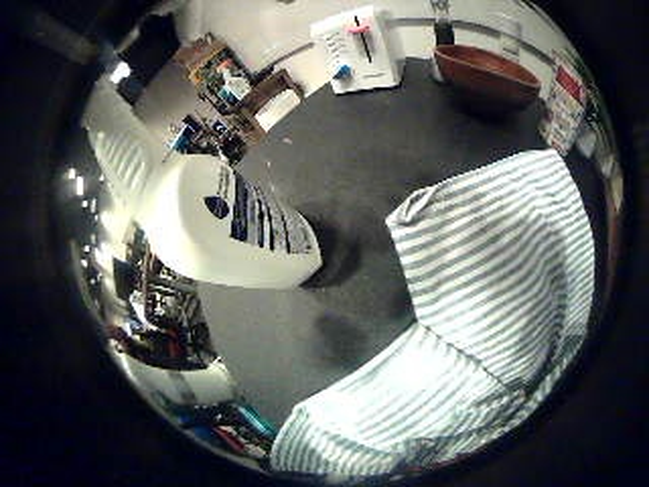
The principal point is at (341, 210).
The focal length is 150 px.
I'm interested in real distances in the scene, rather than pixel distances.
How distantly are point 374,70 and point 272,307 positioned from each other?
43.8 cm

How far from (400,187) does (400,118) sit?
5.37 inches

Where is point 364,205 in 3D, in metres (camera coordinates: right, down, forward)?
(0.021, 0.001, 0.173)

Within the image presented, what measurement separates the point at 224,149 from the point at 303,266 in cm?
325.3

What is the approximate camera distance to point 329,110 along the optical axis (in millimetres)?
310

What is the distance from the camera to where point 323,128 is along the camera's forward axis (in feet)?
0.916

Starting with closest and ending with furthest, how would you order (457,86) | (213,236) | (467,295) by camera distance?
1. (213,236)
2. (467,295)
3. (457,86)

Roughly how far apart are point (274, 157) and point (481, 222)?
351 mm

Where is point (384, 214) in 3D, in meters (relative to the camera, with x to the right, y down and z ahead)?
(0.042, 0.009, 0.160)

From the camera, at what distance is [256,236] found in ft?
0.289

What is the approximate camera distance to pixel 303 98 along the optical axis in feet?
3.259

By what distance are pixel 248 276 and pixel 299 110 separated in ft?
1.411

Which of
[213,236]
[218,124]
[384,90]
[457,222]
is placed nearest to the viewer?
[213,236]

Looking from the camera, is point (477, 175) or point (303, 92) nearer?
point (477, 175)

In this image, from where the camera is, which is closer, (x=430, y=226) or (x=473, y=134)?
(x=430, y=226)

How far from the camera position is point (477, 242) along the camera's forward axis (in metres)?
0.104

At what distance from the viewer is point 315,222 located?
7.32 inches

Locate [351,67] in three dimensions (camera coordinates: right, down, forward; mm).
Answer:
(14, -294, 254)

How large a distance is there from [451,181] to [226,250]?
18.4 centimetres

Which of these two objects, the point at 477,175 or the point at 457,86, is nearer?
the point at 477,175

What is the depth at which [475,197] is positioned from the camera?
121mm

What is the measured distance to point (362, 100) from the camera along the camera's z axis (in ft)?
0.940

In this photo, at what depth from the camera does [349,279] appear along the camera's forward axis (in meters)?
0.142
